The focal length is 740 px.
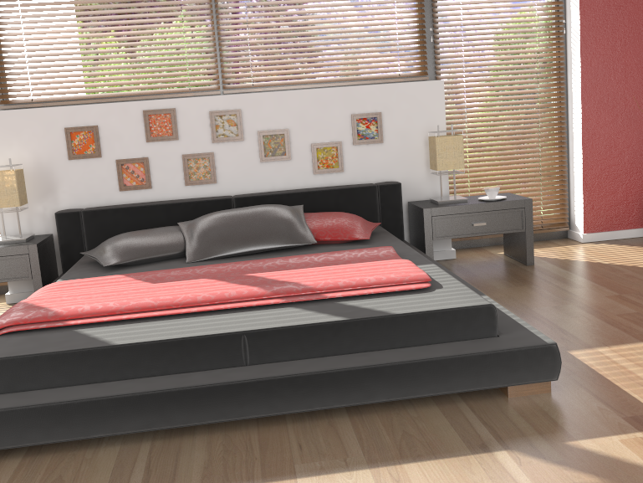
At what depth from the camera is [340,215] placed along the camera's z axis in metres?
4.30

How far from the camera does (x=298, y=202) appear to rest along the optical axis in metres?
4.68

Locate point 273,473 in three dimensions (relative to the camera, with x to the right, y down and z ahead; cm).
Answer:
(-14, 69, 221)

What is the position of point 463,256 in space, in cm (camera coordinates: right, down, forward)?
(98, 10, 510)

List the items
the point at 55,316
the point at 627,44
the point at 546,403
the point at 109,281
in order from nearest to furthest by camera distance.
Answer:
1. the point at 546,403
2. the point at 55,316
3. the point at 109,281
4. the point at 627,44

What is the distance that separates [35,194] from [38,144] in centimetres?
31

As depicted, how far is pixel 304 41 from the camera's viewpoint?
5.04m

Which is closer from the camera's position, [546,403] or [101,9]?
[546,403]

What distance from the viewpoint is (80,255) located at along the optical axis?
4568 millimetres

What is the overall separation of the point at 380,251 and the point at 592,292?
1197 millimetres

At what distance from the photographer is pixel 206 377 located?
2523 millimetres

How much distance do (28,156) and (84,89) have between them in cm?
62

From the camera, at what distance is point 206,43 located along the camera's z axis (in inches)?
195

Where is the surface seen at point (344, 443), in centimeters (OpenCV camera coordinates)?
(7, 64, 237)

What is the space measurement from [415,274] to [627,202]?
2.87 metres

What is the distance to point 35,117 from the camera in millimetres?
4584

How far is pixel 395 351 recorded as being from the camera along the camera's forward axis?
8.68 ft

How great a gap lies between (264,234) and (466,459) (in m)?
2.10

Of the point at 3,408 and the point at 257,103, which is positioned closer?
the point at 3,408

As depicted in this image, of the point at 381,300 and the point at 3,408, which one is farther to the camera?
the point at 381,300

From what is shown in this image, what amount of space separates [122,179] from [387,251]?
194 centimetres

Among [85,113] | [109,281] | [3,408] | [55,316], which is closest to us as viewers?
[3,408]

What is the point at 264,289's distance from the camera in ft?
9.84
